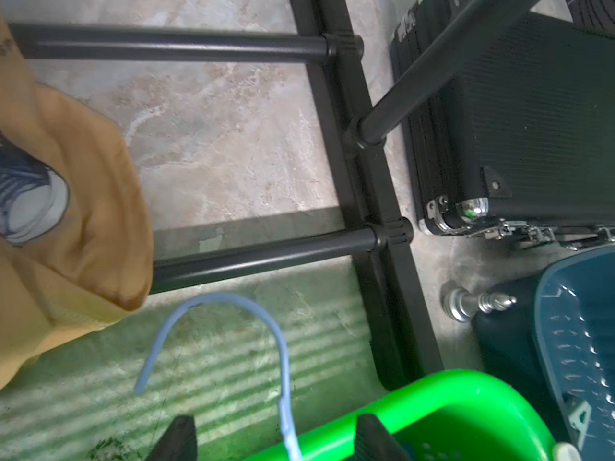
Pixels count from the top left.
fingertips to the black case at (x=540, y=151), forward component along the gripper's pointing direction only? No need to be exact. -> 22 centimeters.
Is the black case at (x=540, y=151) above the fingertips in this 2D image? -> Yes.
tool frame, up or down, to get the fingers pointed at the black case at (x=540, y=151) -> Up.
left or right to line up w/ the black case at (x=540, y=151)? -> Right!
